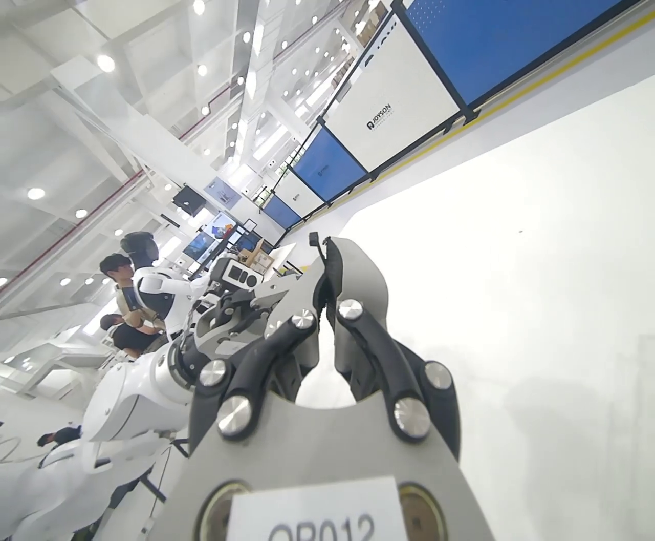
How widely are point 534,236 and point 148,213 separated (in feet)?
24.312

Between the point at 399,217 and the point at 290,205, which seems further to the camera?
the point at 290,205

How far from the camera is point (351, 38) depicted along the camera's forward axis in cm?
552.3

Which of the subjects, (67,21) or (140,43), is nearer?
(67,21)

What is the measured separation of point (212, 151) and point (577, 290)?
720.0 centimetres

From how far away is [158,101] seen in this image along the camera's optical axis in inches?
170.71

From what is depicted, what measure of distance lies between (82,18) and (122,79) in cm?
88.3

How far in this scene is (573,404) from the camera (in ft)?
0.508

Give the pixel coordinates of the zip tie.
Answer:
(312, 239)

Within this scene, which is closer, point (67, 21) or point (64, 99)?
point (67, 21)

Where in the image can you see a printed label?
[314, 506]

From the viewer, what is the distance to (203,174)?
410.7 centimetres

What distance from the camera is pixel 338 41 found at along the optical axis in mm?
5609

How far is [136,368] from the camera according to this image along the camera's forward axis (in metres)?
0.251

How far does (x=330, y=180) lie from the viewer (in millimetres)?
3670

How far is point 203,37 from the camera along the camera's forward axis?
4.110 m

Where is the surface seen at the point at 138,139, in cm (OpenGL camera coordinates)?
(-295.5, 183.7, -349.2)

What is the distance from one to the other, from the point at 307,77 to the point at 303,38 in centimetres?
72.9

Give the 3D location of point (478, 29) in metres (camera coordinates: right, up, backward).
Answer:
(1.066, 1.665, -1.680)
